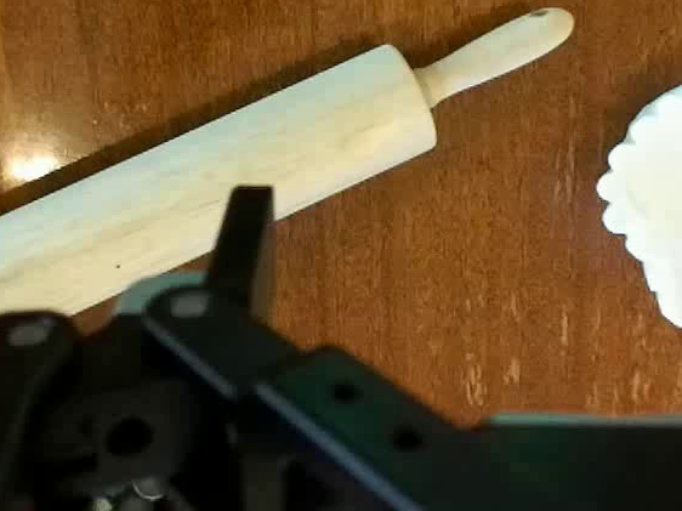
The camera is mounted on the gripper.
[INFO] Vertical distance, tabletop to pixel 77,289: 0.054 m
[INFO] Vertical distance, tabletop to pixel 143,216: 0.054 m
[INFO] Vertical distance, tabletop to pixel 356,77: 0.043 m
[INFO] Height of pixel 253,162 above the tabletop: 0.053 m
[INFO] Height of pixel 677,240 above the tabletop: 0.026 m
